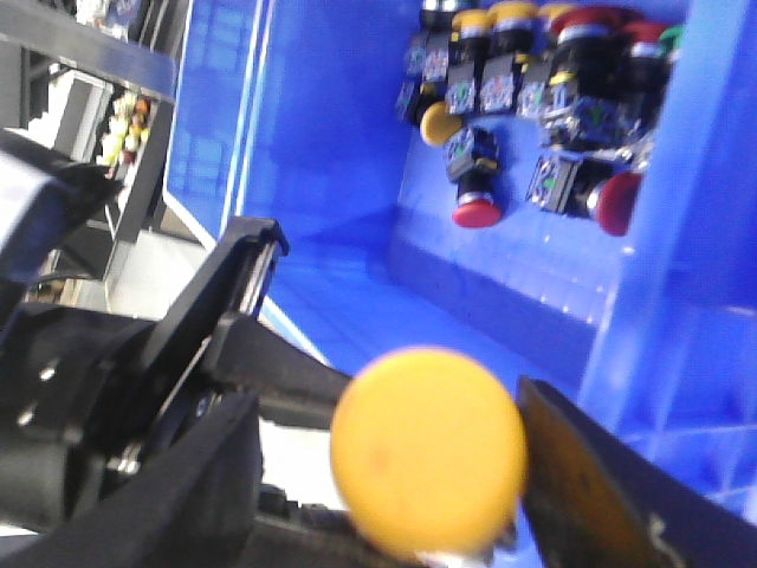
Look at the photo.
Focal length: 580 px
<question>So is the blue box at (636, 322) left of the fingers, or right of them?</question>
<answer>right</answer>
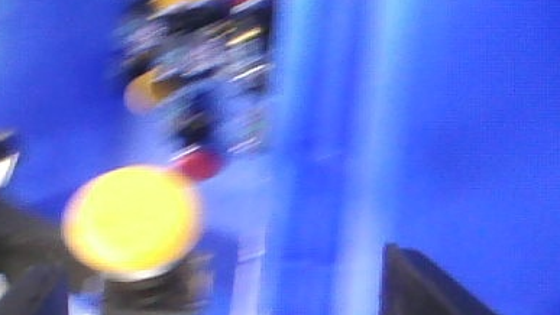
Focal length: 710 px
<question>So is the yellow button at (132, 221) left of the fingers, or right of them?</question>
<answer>left</answer>
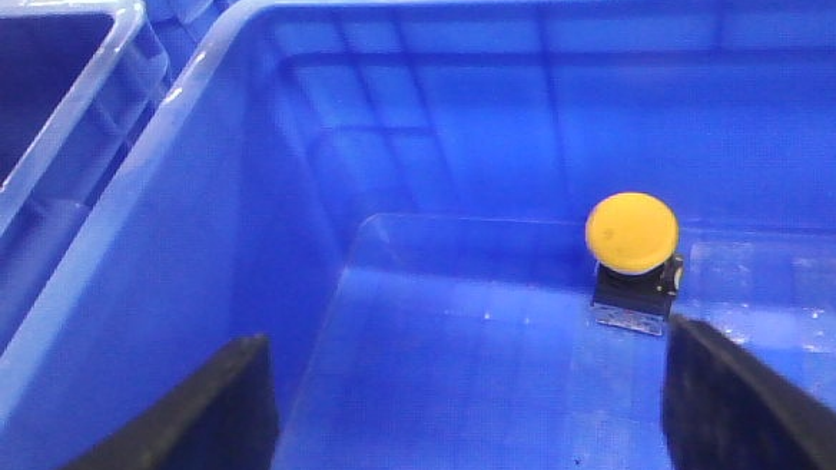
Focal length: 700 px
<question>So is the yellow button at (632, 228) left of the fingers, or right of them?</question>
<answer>right</answer>
